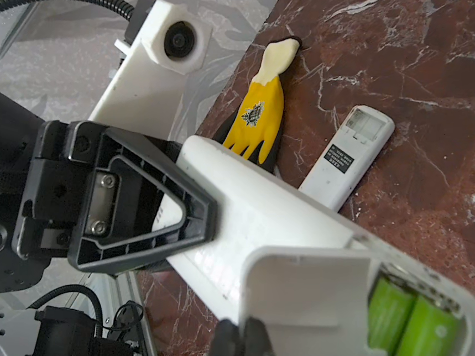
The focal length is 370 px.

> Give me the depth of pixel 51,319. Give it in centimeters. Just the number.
47.1
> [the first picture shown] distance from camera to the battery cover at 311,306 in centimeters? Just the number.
9.6
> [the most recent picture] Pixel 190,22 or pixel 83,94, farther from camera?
pixel 83,94
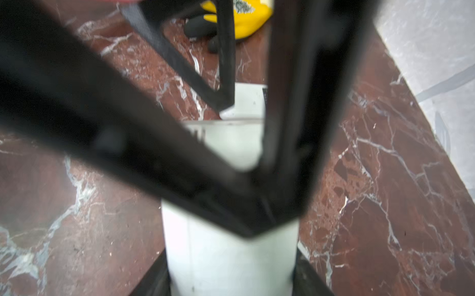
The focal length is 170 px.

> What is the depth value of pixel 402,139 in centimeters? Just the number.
33.8
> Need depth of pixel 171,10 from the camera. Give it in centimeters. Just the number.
9.9
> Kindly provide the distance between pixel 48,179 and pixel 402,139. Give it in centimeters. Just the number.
52.7
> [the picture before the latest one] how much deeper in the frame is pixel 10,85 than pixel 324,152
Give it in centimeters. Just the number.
17.7
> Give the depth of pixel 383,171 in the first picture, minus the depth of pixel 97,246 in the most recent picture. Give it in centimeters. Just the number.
21.2
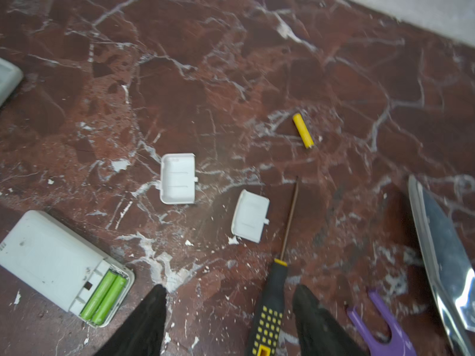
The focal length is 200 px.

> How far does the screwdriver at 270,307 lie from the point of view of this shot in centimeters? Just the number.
19.5
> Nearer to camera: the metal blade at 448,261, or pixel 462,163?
metal blade at 448,261
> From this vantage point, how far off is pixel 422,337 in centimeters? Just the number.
22.4
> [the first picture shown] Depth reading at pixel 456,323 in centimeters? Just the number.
9.6
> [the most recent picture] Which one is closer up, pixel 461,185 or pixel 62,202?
pixel 62,202
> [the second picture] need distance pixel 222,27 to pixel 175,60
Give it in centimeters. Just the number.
3.4
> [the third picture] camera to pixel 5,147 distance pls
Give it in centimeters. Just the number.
22.3
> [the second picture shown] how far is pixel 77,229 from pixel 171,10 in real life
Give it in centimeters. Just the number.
19.6
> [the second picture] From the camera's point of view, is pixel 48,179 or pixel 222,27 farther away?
pixel 48,179
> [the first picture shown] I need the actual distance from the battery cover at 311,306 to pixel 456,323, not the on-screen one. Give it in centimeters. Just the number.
3.5
